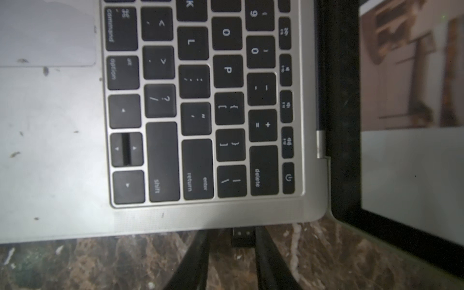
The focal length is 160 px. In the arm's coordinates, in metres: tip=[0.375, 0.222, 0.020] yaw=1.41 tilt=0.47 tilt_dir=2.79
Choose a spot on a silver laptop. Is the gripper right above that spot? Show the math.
Silver laptop: pixel (158, 99)
Where the gripper would land: (232, 236)
Error right in the image ≈ -0.041 m
Error up in the image ≈ 0.073 m
Image right, in the arm's axes = (cos(yaw), sin(yaw)) = (cos(1.41), sin(1.41)) = (0.160, 0.987)
Image up, in the arm's axes = (-sin(yaw), cos(yaw)) = (-0.987, 0.160)
Move = error right * image right + error up * image up = -0.041 * (0.160, 0.987) + 0.073 * (-0.987, 0.160) = (-0.079, -0.029) m
Goal = tip + move = (0.375, 0.222) + (-0.079, -0.029) = (0.296, 0.193) m
Distance to move = sqrt((-0.079)^2 + (-0.029)^2) = 0.084 m
Lined up (within 0.02 m)? 0.084 >= 0.02, so no
